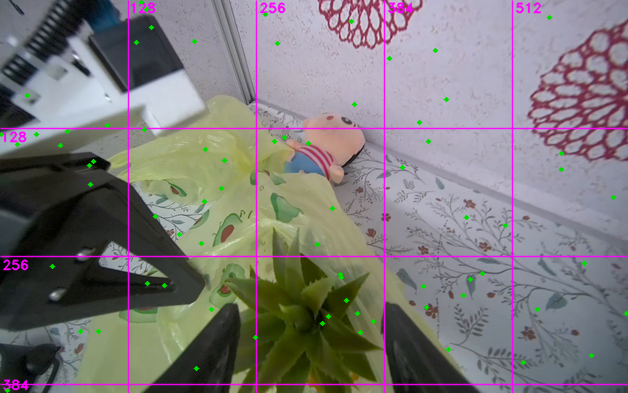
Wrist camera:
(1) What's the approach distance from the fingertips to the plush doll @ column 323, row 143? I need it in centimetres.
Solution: approx. 33.3cm
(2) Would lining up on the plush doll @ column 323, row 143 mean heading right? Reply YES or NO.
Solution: YES
